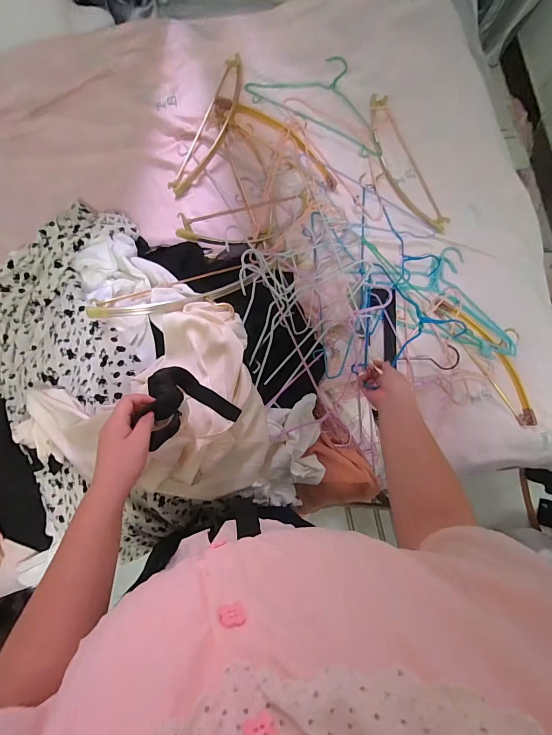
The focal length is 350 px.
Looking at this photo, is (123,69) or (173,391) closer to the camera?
(173,391)

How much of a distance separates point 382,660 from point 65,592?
287mm

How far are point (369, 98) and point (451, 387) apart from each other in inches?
30.03

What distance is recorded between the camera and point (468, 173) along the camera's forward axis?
34.42 inches

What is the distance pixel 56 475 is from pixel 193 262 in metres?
0.516

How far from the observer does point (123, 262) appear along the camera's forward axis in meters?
0.713

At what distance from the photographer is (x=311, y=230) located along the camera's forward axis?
34.32 inches

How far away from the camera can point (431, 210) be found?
34.74 inches

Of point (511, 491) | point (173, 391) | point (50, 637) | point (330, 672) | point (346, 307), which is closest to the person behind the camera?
point (330, 672)

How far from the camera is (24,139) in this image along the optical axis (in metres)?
0.863

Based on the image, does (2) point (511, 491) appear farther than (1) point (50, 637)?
Yes

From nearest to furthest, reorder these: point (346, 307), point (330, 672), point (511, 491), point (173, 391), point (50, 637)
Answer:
point (330, 672) < point (50, 637) < point (173, 391) < point (346, 307) < point (511, 491)

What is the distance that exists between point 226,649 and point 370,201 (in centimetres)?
92.0

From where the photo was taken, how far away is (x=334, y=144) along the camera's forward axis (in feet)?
2.870

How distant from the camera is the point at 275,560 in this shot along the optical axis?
270 millimetres

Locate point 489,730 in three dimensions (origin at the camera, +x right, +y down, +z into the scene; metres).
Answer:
(0.085, 0.145, 0.141)

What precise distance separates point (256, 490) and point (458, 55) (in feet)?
3.532

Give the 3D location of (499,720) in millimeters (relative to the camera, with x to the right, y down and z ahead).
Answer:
(90, 142, 142)

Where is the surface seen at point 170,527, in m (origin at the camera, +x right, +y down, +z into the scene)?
(-0.219, 0.333, 0.732)

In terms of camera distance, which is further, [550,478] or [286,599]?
[550,478]

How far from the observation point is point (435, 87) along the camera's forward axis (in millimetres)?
855

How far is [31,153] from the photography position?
2.867 ft

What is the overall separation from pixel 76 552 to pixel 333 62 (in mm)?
1146
